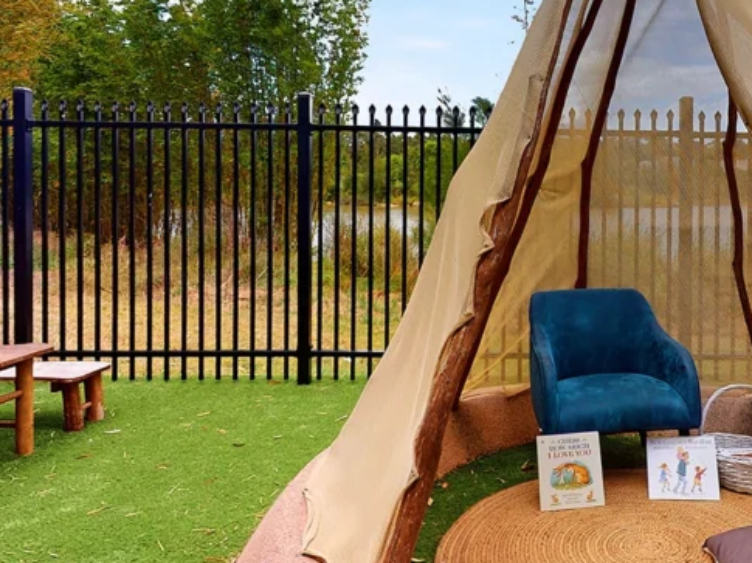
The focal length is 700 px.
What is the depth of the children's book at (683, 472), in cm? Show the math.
Endpoints: (646, 468), (717, 468)
Real size ~ 30.9 cm
Size in the image = 717 - 646 = 71 px
Depth = focal length * real size / size in the image = 700 * 30.9 / 71 = 304.6 cm
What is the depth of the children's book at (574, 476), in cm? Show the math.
Endpoints: (570, 433), (570, 509)
Real size ~ 32.4 cm
Size in the image = 509 - 433 = 76 px
Depth = focal length * real size / size in the image = 700 * 32.4 / 76 = 298.4 cm
